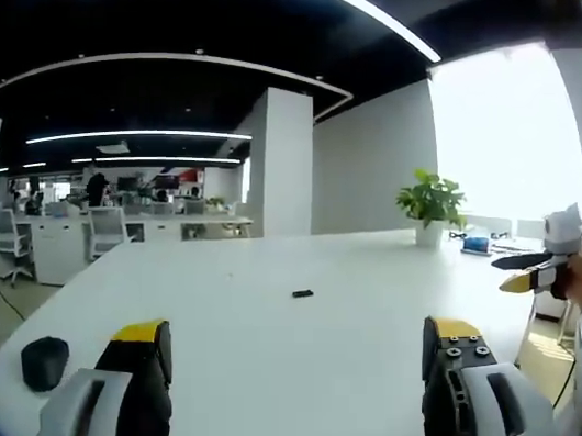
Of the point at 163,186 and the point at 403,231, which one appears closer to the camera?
the point at 403,231

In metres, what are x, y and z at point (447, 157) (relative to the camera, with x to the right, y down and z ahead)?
(1.792, -0.685, 2.169)

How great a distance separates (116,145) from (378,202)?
601.5 cm

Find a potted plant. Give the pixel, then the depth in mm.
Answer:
(432, 205), 925 mm

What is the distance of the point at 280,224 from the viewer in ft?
11.527

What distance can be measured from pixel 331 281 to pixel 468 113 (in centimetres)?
255.6

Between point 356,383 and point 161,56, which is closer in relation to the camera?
point 356,383

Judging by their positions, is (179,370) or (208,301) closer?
(179,370)

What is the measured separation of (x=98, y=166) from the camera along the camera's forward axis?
4.534 m

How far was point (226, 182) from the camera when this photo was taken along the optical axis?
5.262 metres

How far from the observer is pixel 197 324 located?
1.047 ft

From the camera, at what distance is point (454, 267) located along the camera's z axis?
24.16 inches

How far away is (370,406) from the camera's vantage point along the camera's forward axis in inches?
6.32

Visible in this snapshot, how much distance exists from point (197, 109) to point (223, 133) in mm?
1087

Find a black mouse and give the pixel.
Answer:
[43, 361]

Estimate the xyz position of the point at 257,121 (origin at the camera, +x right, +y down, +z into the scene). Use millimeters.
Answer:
(-565, -1628, 3673)

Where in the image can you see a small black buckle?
[303, 293]

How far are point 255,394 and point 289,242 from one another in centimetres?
94.6

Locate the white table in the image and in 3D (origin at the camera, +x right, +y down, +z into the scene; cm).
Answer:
[258,378], at (-3.6, 17.7, 21.2)

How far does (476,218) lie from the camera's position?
5.821 ft

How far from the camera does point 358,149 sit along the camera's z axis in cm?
355.0
